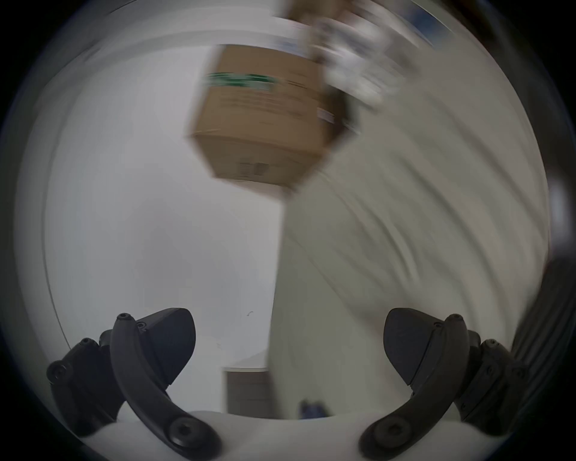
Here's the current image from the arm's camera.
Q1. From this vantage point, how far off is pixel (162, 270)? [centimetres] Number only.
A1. 94.7

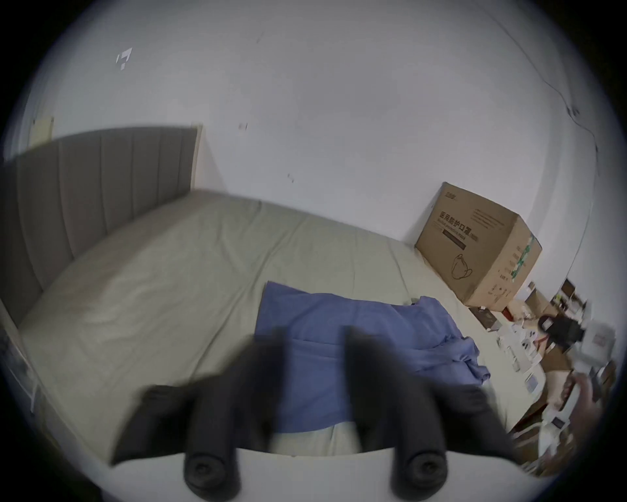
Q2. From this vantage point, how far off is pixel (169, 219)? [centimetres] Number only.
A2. 57.2

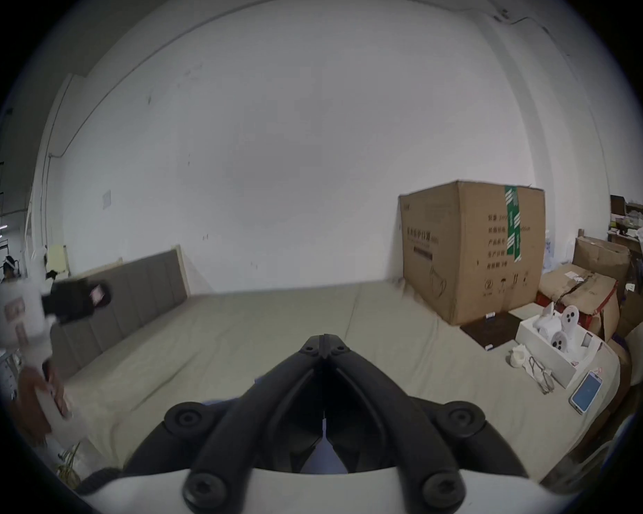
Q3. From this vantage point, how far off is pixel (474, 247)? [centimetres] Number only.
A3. 52.1

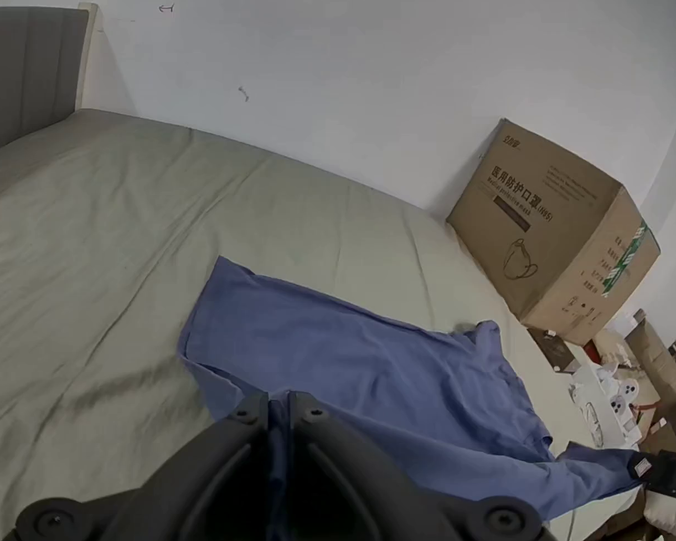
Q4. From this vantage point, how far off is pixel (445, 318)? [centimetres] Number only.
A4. 64.3

